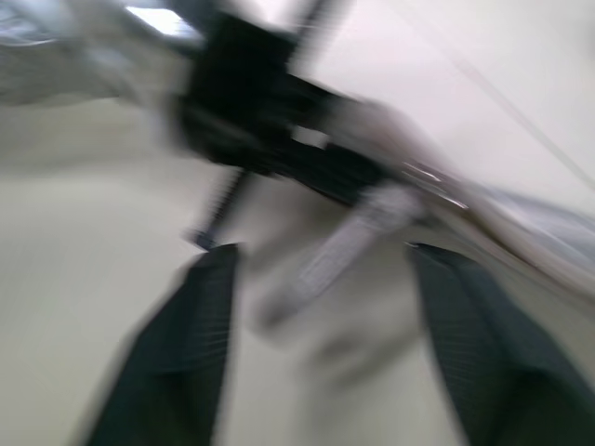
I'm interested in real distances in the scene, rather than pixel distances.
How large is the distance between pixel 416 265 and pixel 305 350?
6.1cm

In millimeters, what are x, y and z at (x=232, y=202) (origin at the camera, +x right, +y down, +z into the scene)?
(-24, -8, 147)

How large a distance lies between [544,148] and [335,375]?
213mm

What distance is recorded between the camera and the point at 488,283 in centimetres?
7.4

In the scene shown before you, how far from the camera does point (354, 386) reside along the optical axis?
134 mm

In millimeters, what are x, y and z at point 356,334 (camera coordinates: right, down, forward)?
(25, 43, 142)

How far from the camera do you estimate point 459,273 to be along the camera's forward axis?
0.076 metres

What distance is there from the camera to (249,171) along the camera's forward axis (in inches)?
5.31

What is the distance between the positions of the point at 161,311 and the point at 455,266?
62 millimetres

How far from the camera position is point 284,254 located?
146 millimetres

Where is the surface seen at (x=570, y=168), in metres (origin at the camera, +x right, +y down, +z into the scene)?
(0.177, -0.035, 0.233)

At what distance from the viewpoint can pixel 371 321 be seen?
0.472ft

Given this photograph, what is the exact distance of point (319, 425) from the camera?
124 mm

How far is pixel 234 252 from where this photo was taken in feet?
0.313

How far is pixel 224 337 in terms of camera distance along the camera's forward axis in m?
0.075
